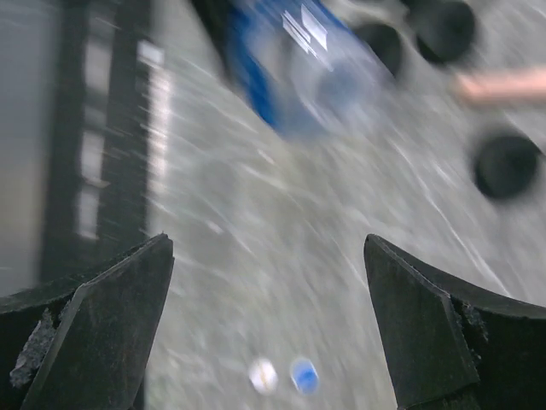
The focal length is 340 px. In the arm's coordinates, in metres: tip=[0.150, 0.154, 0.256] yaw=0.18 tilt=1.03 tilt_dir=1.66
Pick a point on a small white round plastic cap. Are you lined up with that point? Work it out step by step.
Small white round plastic cap: pixel (262, 373)
Spot straight below the gripper: (244, 250)
Error right in the picture ~ 0.023 m
Error up in the picture ~ -0.138 m
Picture right, in the arm's axes = (cos(yaw), sin(yaw)) = (cos(0.18), sin(0.18)) = (0.984, 0.179)
Picture up, in the arm's axes = (-sin(yaw), cos(yaw)) = (-0.179, 0.984)
Move = error right * picture right + error up * picture up = 0.023 * (0.984, 0.179) + (-0.138) * (-0.179, 0.984) = (0.047, -0.132) m
Target = tip + move = (0.150, 0.154) + (0.047, -0.132) = (0.197, 0.022) m
Length of the move = sqrt(0.047**2 + (-0.132)**2) = 0.140 m
Lined up (within 0.02 m)? 0.140 >= 0.02, so no
